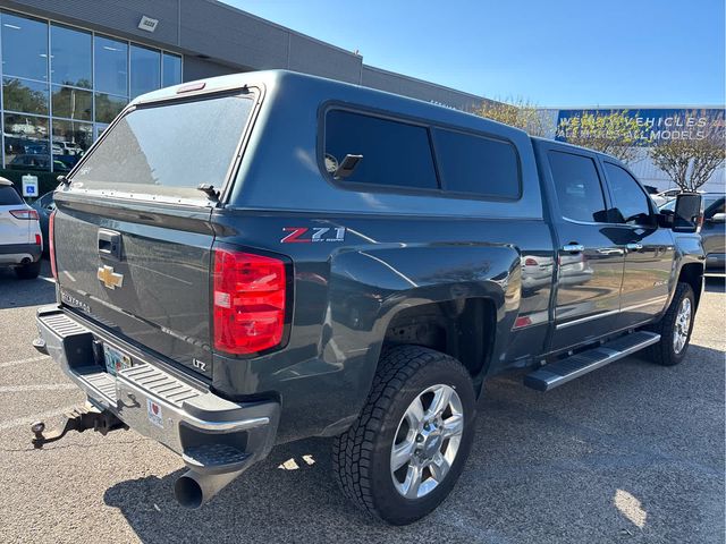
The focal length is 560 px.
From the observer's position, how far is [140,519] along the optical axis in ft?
9.09

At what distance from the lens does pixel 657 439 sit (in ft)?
13.3

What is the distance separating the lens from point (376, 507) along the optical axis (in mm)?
2656

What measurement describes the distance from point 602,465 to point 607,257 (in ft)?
4.94

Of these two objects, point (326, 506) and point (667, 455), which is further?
point (667, 455)

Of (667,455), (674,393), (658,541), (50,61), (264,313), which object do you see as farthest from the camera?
(50,61)

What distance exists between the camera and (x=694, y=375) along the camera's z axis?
18.3ft

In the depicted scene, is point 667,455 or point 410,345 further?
point 667,455

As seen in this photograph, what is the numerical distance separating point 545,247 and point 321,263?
6.07ft

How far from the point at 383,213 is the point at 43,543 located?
7.09ft

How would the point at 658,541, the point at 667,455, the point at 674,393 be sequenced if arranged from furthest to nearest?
1. the point at 674,393
2. the point at 667,455
3. the point at 658,541

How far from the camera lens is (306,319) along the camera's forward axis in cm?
228

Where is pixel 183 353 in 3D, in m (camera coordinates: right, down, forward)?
(-0.78, 0.35, 2.44)

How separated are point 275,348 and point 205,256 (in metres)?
0.45

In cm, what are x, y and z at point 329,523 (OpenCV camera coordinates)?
(-17, 126, 281)

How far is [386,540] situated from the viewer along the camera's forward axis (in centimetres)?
272

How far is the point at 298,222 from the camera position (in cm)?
227

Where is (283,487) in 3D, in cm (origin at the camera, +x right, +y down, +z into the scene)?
(-44, 119, 311)

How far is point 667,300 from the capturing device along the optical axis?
541 cm

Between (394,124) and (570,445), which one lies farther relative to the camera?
(570,445)

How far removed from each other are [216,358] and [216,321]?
162 mm

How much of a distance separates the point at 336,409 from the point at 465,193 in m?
1.45

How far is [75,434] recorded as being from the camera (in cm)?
359
